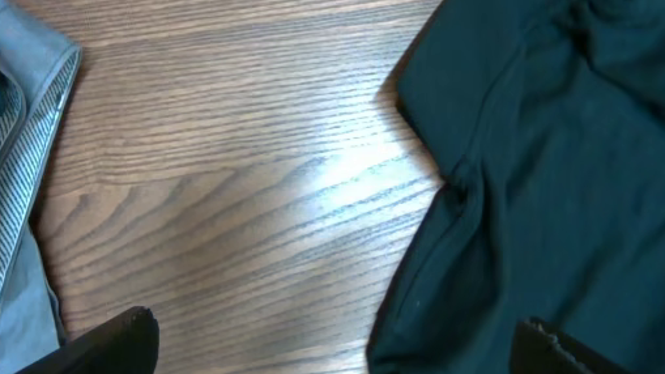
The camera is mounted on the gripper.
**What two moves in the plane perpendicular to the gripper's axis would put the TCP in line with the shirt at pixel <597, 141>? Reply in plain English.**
Go 17.9 centimeters right and 3.1 centimeters down.

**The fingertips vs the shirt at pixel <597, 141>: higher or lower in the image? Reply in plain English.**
In the image, the fingertips appear lower than the shirt at pixel <597, 141>.

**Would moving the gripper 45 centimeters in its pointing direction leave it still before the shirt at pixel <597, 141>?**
no

